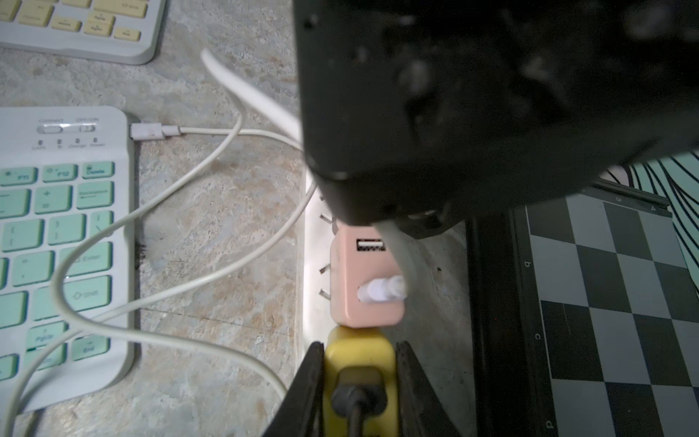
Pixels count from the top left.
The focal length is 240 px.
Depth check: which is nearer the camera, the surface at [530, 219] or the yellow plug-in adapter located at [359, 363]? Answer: The yellow plug-in adapter located at [359, 363]
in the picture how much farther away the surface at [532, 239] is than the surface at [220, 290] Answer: 0.9 in
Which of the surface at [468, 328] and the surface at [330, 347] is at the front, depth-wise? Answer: The surface at [330, 347]
